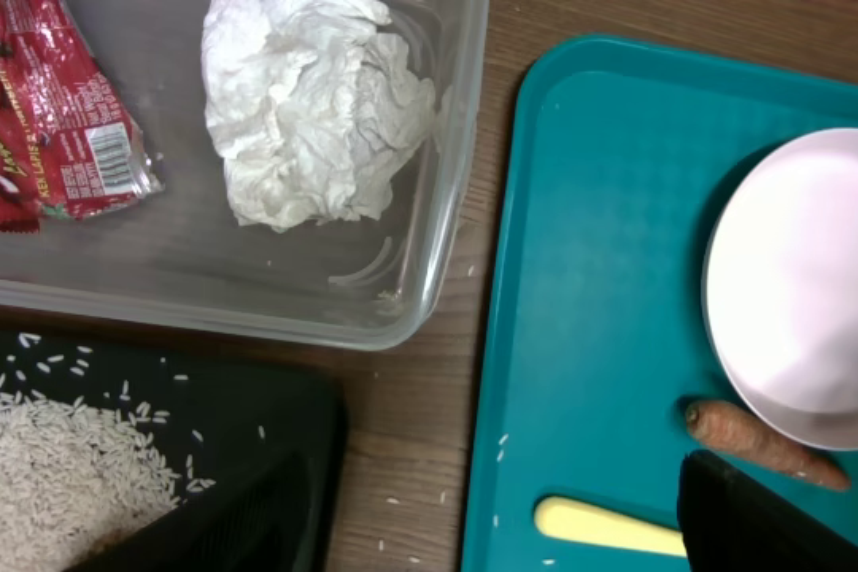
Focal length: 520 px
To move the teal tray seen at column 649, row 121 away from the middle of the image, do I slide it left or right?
right
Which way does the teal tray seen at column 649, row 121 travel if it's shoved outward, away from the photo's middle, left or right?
right
